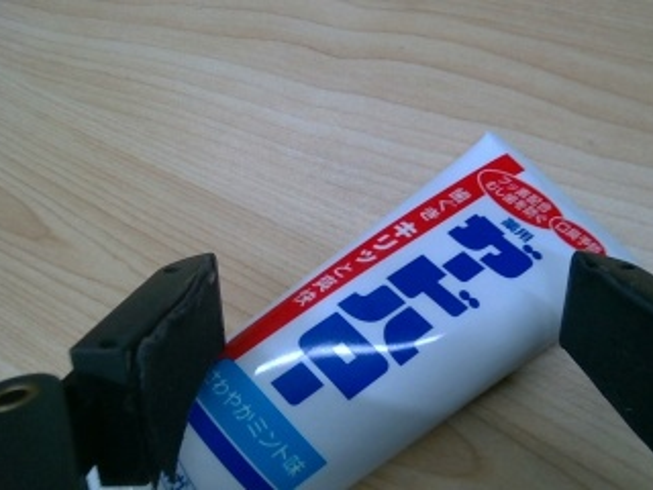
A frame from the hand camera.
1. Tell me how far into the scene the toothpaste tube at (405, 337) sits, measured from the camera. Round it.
about 4 in
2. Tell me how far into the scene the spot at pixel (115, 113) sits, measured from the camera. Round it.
about 7 in
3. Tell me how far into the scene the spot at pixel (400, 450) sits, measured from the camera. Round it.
about 4 in
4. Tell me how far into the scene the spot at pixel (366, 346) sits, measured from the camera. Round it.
about 4 in
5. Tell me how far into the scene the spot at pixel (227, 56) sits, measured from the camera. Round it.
about 7 in
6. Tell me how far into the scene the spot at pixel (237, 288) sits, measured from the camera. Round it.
about 6 in
